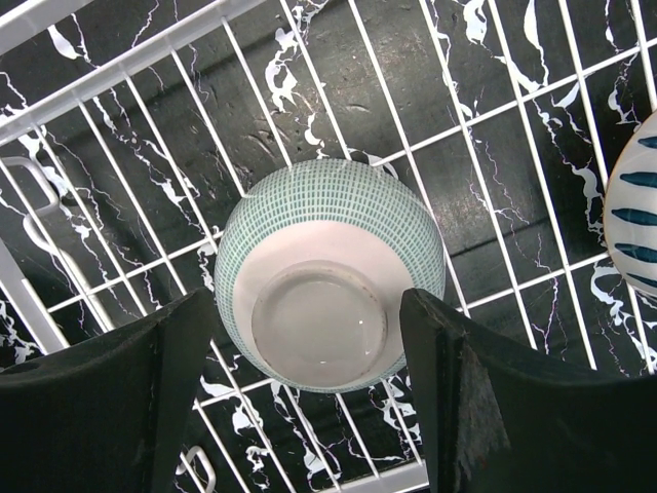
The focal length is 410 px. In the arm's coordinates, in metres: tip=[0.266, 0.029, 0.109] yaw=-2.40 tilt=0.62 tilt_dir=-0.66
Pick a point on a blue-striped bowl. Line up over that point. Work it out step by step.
Blue-striped bowl: at (636, 205)
Spot straight below the gripper: (307, 295)
Gap right in the image: about 0.131 m
Gap up in the image: about 0.032 m
Image right, in the arm's axes = (cos(yaw), sin(yaw)) = (cos(-2.40), sin(-2.40)) = (-0.737, -0.675)
Image up, in the arm's axes = (-sin(yaw), cos(yaw)) = (0.675, -0.737)
Move = gap right * image right + gap up * image up = 0.131 * (-0.737, -0.675) + 0.032 * (0.675, -0.737) = (-0.075, -0.112) m
Target = tip + move = (0.266, 0.029) + (-0.075, -0.112) = (0.191, -0.083) m
Length of the move = sqrt((-0.075)^2 + (-0.112)^2) = 0.135 m
Lined up to begin with (within 0.02 m)? 0.135 >= 0.02, so no
